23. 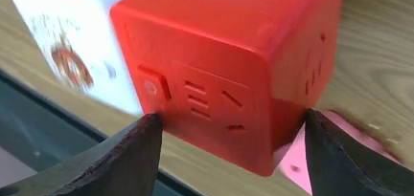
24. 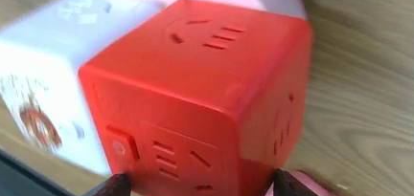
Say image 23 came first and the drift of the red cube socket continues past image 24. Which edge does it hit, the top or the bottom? the bottom
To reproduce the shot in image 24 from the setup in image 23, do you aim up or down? up
